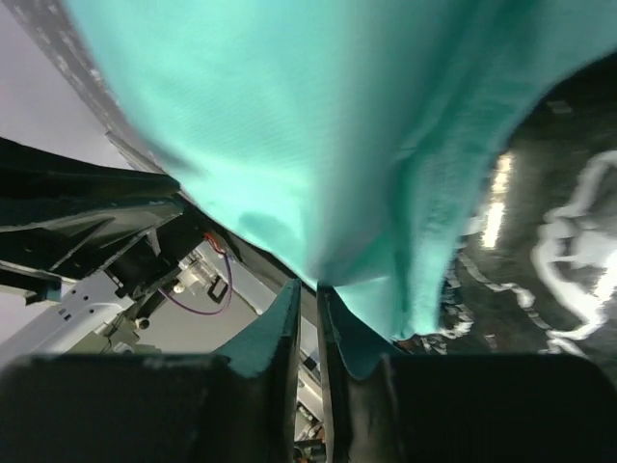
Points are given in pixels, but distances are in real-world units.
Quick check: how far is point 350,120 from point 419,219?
5.5 centimetres

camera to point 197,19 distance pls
12.1 centimetres

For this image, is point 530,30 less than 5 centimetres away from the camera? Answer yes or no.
No

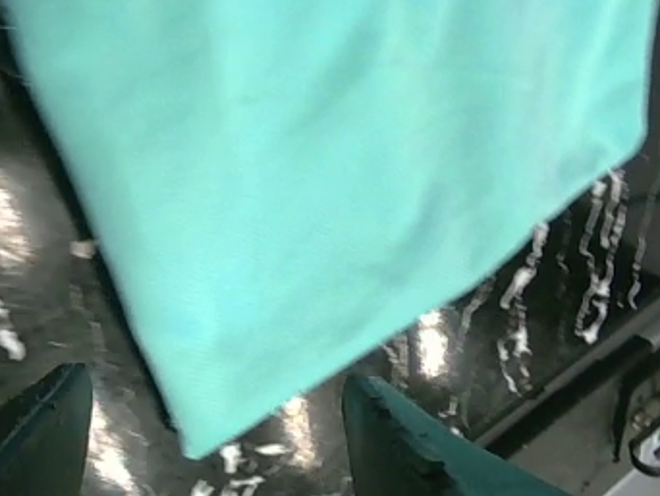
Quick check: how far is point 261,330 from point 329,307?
2.7 centimetres

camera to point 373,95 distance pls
22.9 centimetres

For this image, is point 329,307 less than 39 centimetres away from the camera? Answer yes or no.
Yes

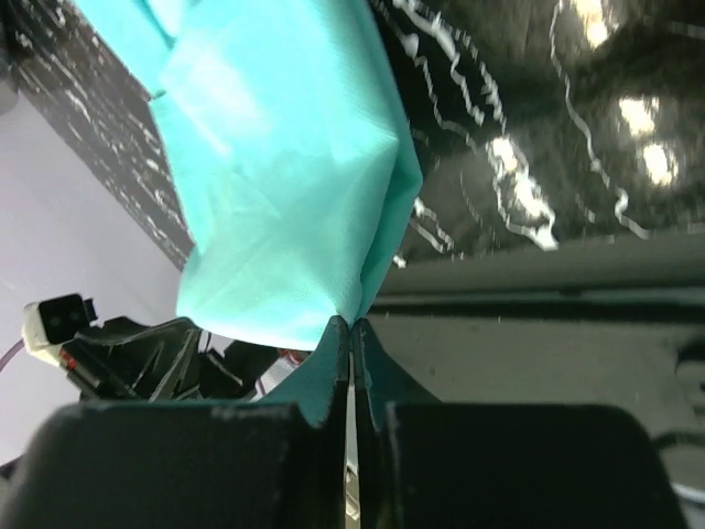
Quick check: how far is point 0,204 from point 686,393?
90.8 centimetres

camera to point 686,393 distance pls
18.3 centimetres

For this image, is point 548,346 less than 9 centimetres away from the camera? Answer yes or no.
No

